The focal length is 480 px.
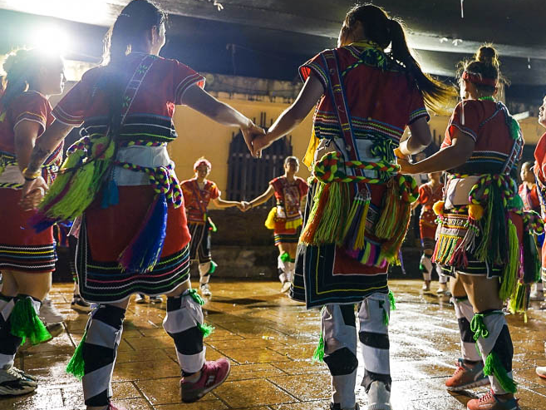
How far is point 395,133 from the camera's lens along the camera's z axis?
2.12 metres

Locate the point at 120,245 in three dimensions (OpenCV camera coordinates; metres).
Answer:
(-0.63, 0.16, 1.95)

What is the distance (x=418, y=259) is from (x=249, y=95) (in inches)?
220

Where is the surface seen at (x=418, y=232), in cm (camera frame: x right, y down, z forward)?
(335, 62, 1113)

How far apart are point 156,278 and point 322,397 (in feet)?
3.63

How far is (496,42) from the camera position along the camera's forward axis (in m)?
7.91

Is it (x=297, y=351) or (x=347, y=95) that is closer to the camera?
(x=347, y=95)

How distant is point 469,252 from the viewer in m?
2.48

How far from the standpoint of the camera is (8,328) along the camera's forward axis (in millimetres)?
2500

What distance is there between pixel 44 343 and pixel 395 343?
107 inches

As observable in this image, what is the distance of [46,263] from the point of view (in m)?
2.65

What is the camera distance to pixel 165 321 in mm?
2161

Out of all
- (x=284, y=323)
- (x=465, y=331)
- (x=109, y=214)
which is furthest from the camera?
(x=284, y=323)

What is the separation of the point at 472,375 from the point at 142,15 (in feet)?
8.45

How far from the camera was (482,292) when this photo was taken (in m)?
2.45

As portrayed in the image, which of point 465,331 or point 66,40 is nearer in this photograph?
point 465,331

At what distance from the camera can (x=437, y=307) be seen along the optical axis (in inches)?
244

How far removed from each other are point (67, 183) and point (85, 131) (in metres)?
0.29

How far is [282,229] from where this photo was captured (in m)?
7.22

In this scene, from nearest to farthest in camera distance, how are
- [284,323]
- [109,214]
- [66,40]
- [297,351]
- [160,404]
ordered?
[109,214] → [160,404] → [297,351] → [284,323] → [66,40]

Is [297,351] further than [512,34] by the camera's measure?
No

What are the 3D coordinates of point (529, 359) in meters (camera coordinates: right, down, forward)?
(1.84, 1.11, 3.51)

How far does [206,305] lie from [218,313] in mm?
619
